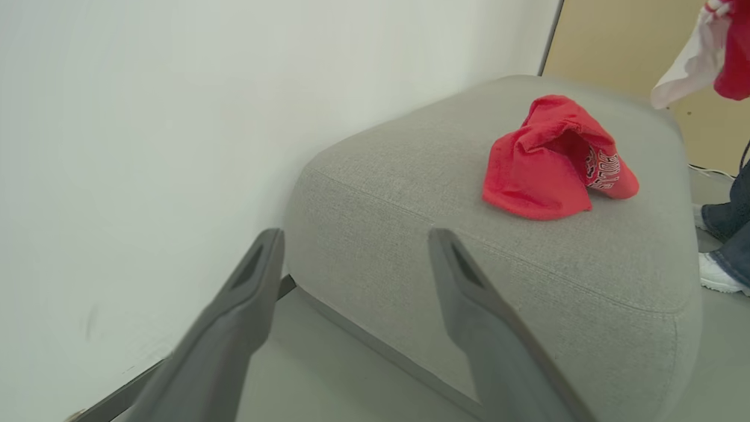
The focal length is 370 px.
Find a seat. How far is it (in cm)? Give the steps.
Pixel: (409, 175)
Edge pixels: (295, 182), (700, 293)
Size in pixels = √((700 − 295)² + (293 − 182)²) = 420 px
True size ≈ 54.1 cm
Depth = focal length × true size ÷ size in pixels = 370 × 54.1 ÷ 420 = 47.7 cm
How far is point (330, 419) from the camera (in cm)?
56.2
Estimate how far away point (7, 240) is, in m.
0.35
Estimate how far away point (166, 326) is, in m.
0.56
